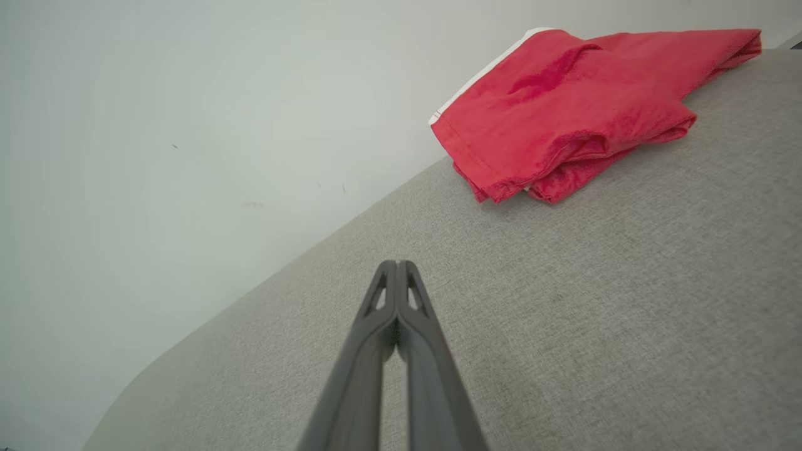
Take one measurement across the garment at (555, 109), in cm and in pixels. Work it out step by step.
Physical span: about 22.9 cm
Edge pixels: (454, 163), (707, 30)
Span in pixels = sqrt((707 - 454)^2 + (163 - 30)^2) = 286 px
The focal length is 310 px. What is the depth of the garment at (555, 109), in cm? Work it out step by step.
Distance = focal length * physical span / span in pixels = 310 * 22.9 / 286 = 24.8 cm
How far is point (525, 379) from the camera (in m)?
0.159
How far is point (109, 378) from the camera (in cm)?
81.5
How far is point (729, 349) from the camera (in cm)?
12.1
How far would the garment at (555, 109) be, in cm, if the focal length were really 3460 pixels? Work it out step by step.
Distance = focal length * physical span / span in pixels = 3460 * 22.9 / 286 = 277.0 cm
